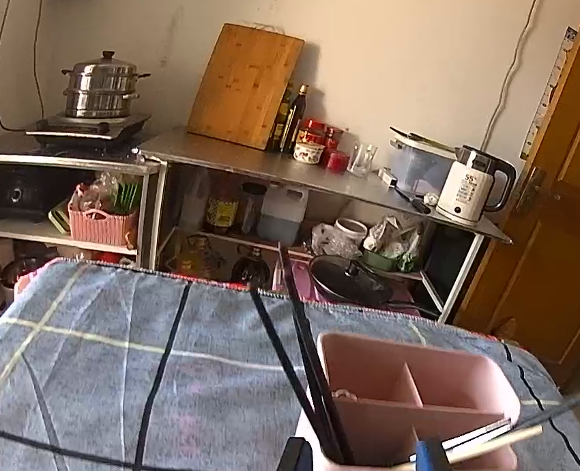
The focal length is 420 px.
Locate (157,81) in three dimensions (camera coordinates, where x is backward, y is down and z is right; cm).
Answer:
(-152.3, -62.2, -52.8)

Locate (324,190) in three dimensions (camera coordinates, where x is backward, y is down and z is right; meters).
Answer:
(-1.220, -0.133, 0.097)

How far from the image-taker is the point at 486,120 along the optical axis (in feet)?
5.20

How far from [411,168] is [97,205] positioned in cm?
104.9

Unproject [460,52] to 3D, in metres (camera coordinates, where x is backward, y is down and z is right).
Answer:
(-1.485, -0.774, 0.629)

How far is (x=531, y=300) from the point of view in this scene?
148.7 centimetres

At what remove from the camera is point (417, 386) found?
299mm

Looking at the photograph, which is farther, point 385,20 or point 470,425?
point 385,20

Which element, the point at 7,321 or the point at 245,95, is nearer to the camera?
the point at 7,321

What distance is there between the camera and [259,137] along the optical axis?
1.53 meters

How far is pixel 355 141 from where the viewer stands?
162.3 cm

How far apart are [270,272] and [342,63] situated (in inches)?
34.06

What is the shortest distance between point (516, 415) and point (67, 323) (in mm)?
468

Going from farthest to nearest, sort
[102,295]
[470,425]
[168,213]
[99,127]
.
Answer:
[168,213] → [99,127] → [102,295] → [470,425]

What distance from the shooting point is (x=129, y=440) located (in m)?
0.31

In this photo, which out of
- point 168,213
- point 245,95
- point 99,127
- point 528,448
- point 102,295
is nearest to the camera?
point 528,448

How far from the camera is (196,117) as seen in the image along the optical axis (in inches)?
59.76

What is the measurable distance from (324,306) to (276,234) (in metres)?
1.02

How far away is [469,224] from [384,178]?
417 mm

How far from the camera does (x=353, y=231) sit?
5.529ft

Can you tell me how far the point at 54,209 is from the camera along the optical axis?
124.4cm

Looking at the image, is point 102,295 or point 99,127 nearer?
point 102,295

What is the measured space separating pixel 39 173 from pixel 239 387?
4.152 ft
